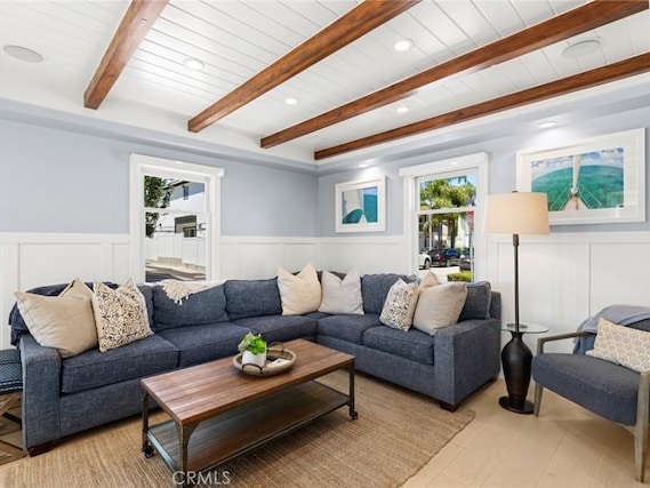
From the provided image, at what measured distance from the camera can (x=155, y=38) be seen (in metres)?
2.17

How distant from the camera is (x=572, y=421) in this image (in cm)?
250

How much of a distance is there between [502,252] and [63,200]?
13.6ft

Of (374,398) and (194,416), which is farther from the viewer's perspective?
(374,398)

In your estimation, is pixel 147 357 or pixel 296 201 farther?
pixel 296 201

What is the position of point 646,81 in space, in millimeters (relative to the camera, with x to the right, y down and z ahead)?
(2263, -1144, 2451)

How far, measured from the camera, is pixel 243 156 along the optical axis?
13.3 feet

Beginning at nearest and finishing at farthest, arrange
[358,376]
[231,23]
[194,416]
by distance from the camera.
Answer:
[194,416] < [231,23] < [358,376]

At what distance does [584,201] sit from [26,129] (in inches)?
187

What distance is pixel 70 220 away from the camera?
10.1 ft

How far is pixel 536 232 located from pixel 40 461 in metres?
3.63

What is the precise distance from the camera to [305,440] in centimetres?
224

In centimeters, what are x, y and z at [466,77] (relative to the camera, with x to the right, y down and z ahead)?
(109, -129, 266)

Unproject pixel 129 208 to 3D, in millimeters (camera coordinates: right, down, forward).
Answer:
(-1967, -357, 3420)

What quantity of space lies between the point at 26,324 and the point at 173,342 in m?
0.95

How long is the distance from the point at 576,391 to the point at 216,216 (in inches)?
144

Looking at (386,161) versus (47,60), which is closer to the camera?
(47,60)

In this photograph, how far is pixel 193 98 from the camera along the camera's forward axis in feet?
10.1

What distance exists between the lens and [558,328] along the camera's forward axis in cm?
310

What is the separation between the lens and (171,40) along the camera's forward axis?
2.20 m

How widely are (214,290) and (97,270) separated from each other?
1085 mm

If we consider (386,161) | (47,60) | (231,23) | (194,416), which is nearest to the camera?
(194,416)

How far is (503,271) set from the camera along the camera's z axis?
11.2 feet
